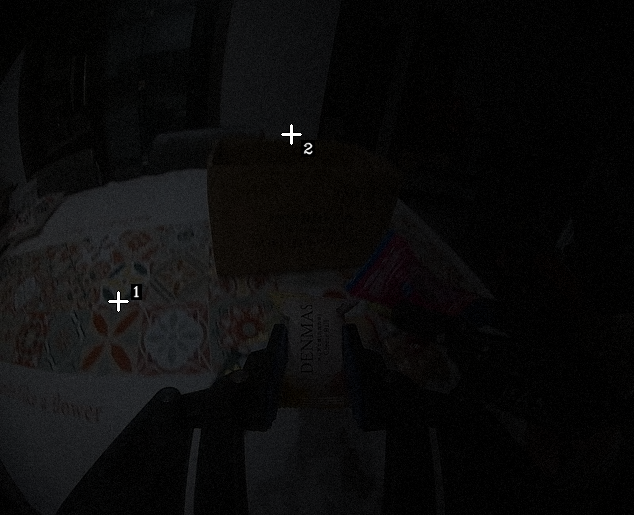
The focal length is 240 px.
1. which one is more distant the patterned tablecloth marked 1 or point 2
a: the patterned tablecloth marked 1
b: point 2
b: point 2
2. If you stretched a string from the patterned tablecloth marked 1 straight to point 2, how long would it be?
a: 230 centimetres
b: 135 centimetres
b: 135 centimetres
